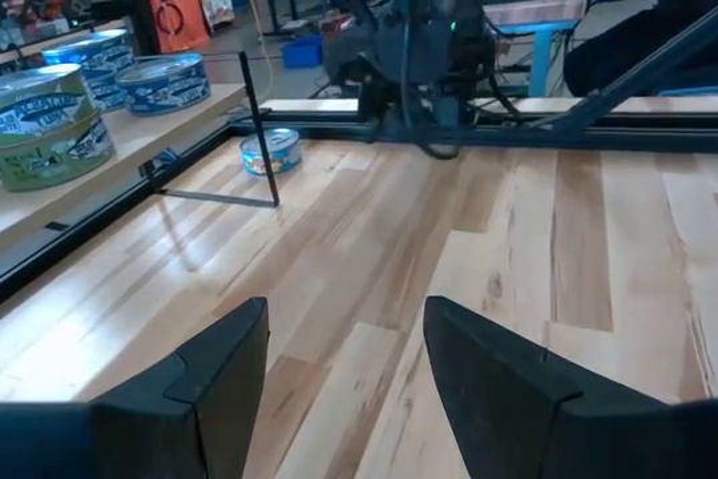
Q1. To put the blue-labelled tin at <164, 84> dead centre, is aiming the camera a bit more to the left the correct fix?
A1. yes

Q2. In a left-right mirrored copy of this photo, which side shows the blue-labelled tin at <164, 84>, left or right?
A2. right

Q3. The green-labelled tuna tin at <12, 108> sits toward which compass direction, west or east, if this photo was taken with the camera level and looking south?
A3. east

